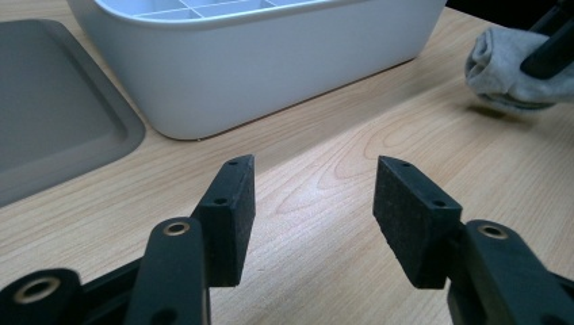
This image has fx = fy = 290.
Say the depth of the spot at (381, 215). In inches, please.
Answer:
3.9in
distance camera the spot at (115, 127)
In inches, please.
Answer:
7.5in
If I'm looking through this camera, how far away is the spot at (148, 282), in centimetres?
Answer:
5.2cm
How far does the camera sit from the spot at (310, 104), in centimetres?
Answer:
23.6cm
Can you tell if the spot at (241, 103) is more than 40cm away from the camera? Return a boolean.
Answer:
false
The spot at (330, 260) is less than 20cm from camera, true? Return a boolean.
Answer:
true
